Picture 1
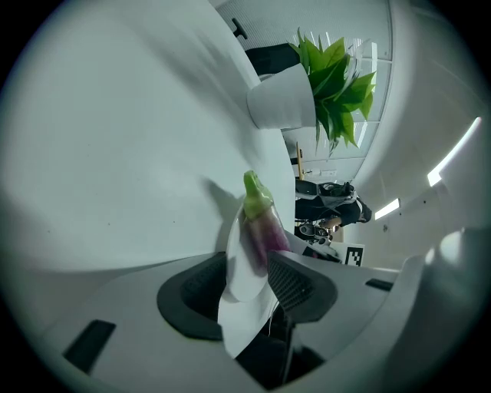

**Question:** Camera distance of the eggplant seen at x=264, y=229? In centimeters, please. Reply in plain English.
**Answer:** Measured from the camera, the eggplant seen at x=264, y=229 is 12.9 cm away.

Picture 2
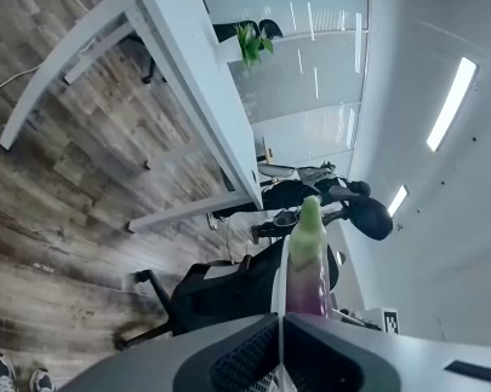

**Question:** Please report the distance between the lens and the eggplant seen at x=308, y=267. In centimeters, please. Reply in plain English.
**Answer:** In camera coordinates, the eggplant seen at x=308, y=267 has a depth of 11.2 cm.

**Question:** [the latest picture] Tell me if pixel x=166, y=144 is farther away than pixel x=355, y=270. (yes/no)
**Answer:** no

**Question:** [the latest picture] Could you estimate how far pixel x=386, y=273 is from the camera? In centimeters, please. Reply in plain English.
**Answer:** Along the camera's viewing axis, pixel x=386, y=273 is 351.3 cm out.

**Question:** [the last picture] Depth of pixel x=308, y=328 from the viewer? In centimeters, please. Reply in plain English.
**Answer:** From the lens, pixel x=308, y=328 is about 7.1 cm away.

